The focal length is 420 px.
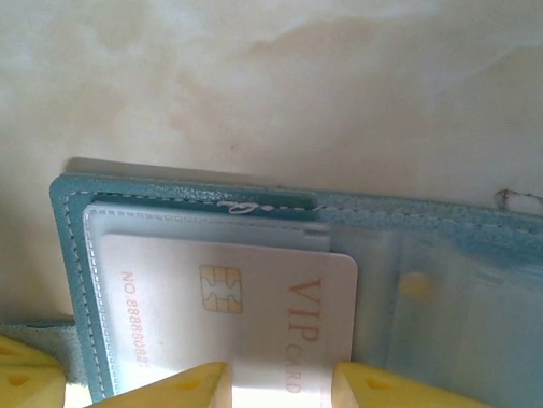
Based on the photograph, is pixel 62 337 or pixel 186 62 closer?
pixel 186 62

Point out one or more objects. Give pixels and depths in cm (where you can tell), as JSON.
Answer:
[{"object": "loose thread", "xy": [528, 195]}, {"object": "gold chip", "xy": [220, 289], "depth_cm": 8.8}, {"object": "tabletop", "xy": [259, 67], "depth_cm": 7.6}, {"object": "credit card", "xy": [259, 292], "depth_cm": 8.7}, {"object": "card holder", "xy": [420, 219], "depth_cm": 7.6}]

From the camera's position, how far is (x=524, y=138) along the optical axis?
6.8 cm

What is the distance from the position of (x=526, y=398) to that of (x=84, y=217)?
0.10 m

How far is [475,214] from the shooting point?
0.07 metres

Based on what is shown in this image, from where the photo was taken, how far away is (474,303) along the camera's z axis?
76 millimetres

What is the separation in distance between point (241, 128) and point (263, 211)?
1.6 cm

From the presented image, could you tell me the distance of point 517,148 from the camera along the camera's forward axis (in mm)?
69

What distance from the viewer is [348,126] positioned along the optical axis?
0.248 feet

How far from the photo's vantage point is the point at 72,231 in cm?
9.5

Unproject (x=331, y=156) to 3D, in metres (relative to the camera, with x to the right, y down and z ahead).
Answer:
(0.011, -0.009, 0.078)

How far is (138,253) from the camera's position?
9.0 cm

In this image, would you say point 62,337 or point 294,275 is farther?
point 62,337

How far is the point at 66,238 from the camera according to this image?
0.10 meters

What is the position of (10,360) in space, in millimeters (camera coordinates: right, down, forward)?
(-64, 38, 103)

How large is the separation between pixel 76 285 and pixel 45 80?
0.150ft

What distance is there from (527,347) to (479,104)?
0.04 m
